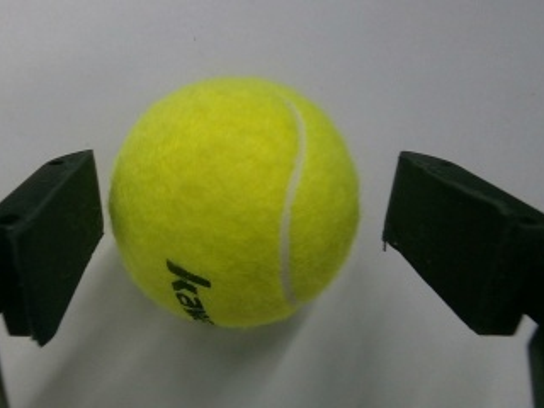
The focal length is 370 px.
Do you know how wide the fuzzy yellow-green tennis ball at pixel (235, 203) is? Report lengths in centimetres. 5.2 cm
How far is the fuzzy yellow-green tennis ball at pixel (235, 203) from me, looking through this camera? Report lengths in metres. 0.071 m
